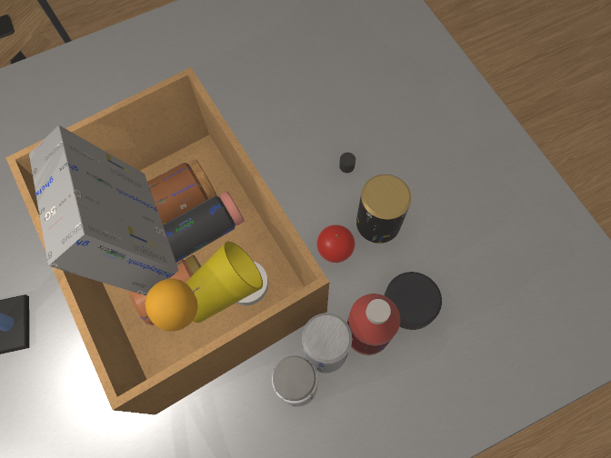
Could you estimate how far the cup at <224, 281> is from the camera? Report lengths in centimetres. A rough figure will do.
68
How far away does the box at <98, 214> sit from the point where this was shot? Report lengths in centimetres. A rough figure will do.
60
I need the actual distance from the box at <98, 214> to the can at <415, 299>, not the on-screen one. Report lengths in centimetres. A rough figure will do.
46
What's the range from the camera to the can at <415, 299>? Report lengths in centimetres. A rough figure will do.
77
